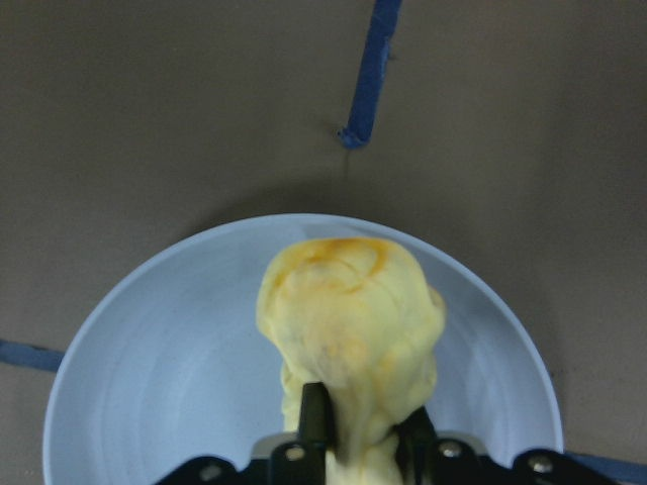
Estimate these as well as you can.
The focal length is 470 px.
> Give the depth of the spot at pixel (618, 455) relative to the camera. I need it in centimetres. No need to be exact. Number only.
21
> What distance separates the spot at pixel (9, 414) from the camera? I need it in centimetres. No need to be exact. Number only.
21
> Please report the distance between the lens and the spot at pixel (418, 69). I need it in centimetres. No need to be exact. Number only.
19
